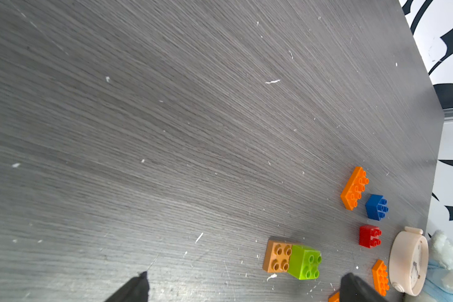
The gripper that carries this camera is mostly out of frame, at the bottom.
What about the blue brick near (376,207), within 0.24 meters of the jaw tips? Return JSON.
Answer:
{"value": false}
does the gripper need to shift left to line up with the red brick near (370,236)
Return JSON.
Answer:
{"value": false}
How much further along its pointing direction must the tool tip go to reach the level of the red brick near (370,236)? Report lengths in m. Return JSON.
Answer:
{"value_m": 0.209}
